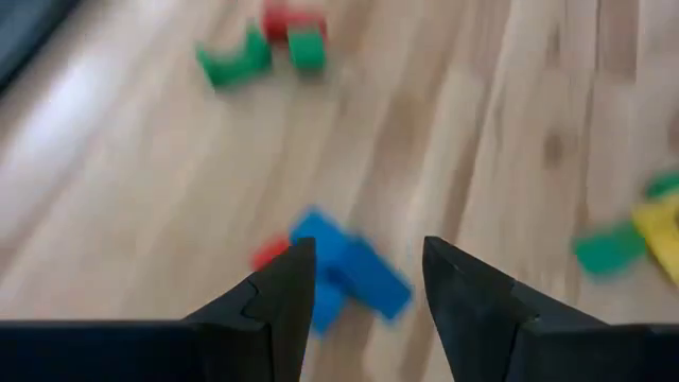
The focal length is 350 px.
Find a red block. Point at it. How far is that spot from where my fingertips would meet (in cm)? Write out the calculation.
Where the fingertips would meet: pixel (373, 254), depth ≈ 11.0 cm
Red block: pixel (265, 250), depth ≈ 24.7 cm
Forward = object depth - fingertip depth = 24.7 - 11.0 = 13.7 cm
Right of the fingertips ≈ -6.5 cm
Down from the fingertips ≈ 2.2 cm
Straight-line distance = sqrt(forward^2 + right^2 + down^2) = sqrt(13.7^2 + (-6.5)^2 + 2.2^2) = 15.3 cm
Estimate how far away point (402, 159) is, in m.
0.294
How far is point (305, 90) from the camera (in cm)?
31.4
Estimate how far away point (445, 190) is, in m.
0.287
